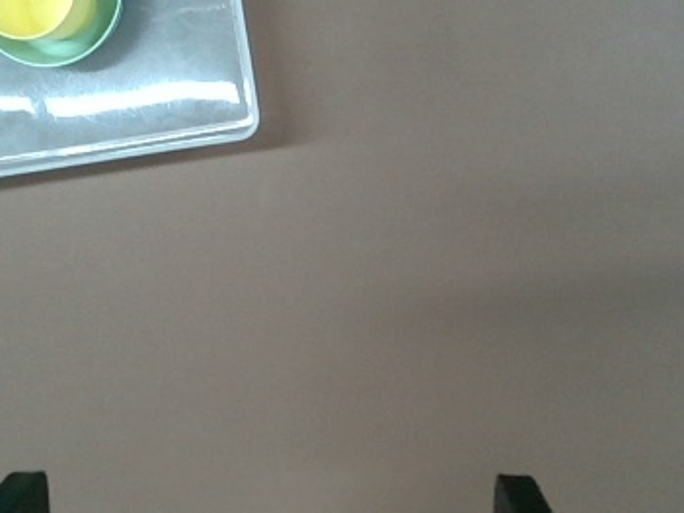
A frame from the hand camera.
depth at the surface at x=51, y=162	57.5cm
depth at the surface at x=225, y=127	61.8cm
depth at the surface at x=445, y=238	63.3cm
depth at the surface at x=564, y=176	62.5cm
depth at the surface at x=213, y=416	65.6cm
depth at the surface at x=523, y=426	65.9cm
